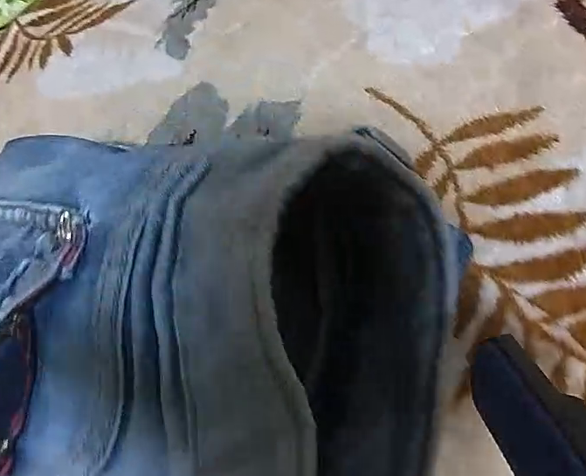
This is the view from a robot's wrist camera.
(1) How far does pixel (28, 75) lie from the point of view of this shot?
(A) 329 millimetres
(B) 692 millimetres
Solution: (A) 329 millimetres
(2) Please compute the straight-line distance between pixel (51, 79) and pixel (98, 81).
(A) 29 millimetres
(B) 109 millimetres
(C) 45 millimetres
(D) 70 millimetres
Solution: (C) 45 millimetres
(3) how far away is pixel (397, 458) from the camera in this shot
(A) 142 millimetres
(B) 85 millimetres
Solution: (A) 142 millimetres
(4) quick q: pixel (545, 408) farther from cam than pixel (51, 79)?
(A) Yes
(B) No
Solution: (B) No
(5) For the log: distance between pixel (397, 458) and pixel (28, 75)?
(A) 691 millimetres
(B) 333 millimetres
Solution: (B) 333 millimetres
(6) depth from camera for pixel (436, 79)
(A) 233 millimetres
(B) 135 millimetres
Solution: (A) 233 millimetres
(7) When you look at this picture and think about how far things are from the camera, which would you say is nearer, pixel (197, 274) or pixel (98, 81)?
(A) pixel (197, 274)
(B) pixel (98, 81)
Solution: (A) pixel (197, 274)
